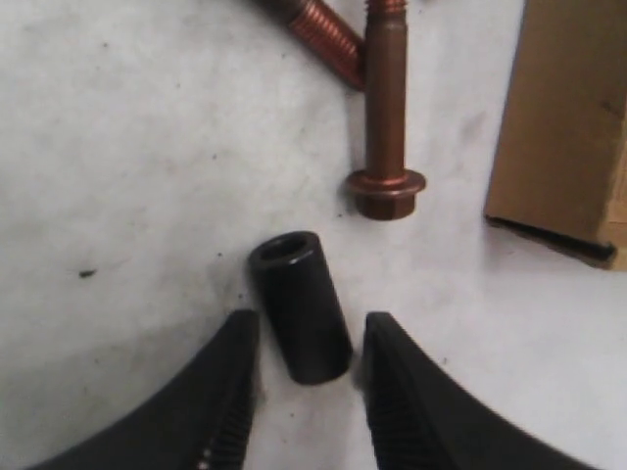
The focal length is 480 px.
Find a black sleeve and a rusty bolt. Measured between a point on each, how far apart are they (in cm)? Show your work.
Black sleeve: pixel (301, 305), depth ~ 10.9 cm
Rusty bolt: pixel (386, 108), depth ~ 11.2 cm
Offset across the image ~ 5.0 cm
Depth offset = 11.2 - 10.9 = 0.3 cm
Total distance = sqrt(offset across the image**2 + depth offset**2) = sqrt(5.0**2 + 0.3**2) = 5.0 cm
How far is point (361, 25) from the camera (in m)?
0.120
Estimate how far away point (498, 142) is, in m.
0.147
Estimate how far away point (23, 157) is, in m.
0.092
